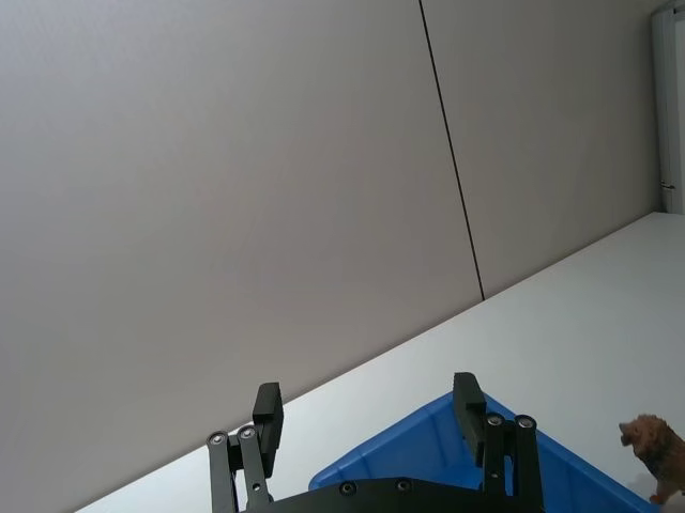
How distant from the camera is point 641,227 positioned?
2.475ft

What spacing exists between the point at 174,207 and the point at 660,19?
80.8 centimetres

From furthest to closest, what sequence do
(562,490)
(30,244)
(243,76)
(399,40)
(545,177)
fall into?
(545,177), (399,40), (243,76), (30,244), (562,490)

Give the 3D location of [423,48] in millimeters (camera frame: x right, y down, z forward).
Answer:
(107, -272, 567)

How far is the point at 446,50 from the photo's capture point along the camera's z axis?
58.0 cm

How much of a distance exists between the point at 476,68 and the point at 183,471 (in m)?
0.656

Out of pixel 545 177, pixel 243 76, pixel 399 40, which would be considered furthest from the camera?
pixel 545 177

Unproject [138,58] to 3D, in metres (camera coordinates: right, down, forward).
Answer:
(-0.217, -0.202, 0.440)

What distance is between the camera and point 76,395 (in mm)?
468

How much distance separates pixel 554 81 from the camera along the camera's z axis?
659 millimetres

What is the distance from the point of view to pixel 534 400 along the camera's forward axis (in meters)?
0.450

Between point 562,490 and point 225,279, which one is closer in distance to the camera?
point 562,490

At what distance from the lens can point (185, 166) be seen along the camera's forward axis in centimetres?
47.5

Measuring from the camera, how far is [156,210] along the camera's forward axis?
0.470m

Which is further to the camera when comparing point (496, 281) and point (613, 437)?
point (496, 281)

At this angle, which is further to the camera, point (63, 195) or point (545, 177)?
point (545, 177)

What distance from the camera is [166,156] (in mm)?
466

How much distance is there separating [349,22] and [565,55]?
36.8 centimetres

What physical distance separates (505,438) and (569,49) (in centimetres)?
70.4

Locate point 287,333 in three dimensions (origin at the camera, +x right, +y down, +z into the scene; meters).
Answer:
(-0.075, 0.111, 0.558)

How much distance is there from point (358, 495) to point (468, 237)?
574 mm

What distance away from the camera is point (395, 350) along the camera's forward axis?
2.034 ft

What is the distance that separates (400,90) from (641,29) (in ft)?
1.554
